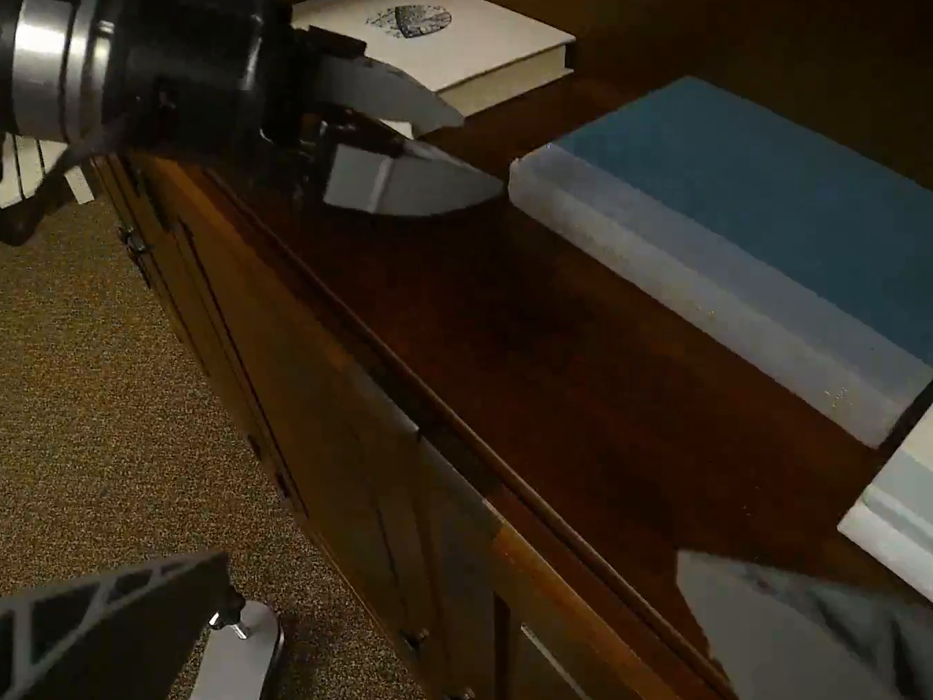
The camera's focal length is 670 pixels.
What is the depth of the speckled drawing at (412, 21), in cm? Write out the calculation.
True size ≈ 7.1 cm
Edges: (367, 21), (451, 21)
Size in the image = 451 - 367 = 84 px
Distance = focal length × true size / size in the image = 670 × 7.1 / 84 = 56.6 cm
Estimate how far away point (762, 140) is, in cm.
38.2
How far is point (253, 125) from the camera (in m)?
0.25
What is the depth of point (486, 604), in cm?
34.9
